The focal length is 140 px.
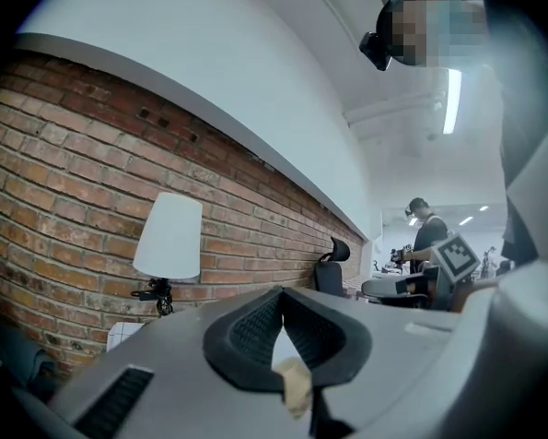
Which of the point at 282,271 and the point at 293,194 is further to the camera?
the point at 293,194

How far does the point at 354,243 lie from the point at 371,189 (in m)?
1.939

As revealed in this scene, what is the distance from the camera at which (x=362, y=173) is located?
198.4cm

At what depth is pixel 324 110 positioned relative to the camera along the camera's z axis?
38.42 inches

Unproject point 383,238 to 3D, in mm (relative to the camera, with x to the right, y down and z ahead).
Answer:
(4857, 844, 5193)

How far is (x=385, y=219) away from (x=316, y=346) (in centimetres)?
700.4

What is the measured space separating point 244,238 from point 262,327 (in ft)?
1.686

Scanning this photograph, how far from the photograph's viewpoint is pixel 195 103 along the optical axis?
32.8 centimetres

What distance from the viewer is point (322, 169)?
2.744 feet

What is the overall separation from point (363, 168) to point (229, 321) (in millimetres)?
2755

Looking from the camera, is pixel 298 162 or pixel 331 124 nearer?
pixel 298 162

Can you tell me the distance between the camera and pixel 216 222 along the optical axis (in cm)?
49.4

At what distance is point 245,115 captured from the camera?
417mm

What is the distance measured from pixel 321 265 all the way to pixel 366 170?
2464mm

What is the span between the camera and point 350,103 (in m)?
1.506

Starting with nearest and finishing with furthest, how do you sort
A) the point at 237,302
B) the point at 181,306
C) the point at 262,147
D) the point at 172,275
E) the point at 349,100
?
the point at 237,302 → the point at 172,275 → the point at 181,306 → the point at 262,147 → the point at 349,100

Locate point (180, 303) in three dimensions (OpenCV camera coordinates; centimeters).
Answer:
(-31.7, 28.3, 37.6)

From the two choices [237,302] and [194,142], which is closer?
[237,302]

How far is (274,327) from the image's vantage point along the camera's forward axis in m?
0.093

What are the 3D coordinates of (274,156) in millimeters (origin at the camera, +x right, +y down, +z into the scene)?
(3, -269, 562)

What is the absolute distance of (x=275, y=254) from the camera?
71.4cm

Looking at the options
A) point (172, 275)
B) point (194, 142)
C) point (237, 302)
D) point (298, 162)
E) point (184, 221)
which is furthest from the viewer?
point (298, 162)

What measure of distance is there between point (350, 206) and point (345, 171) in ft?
1.154
